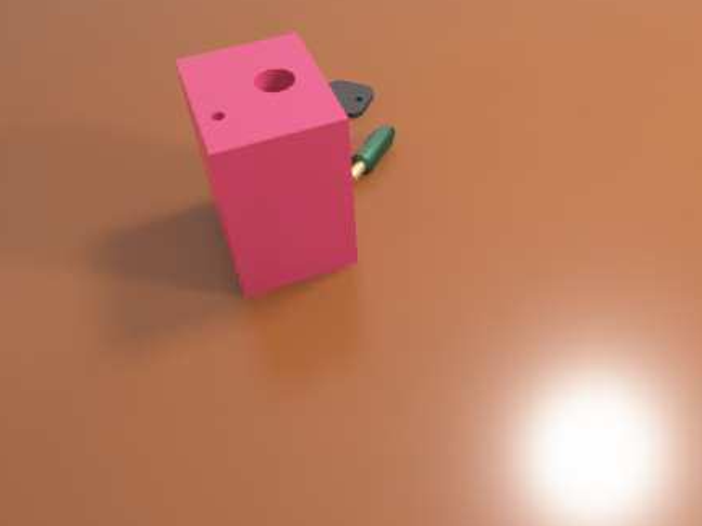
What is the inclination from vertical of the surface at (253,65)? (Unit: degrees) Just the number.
89
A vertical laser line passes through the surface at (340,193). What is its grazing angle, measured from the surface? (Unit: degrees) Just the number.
0
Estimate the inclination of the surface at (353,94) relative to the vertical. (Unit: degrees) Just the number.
89
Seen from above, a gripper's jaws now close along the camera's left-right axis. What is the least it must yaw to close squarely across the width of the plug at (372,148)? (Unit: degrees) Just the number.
32
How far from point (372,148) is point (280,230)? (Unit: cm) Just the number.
9
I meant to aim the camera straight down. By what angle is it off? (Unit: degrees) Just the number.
41
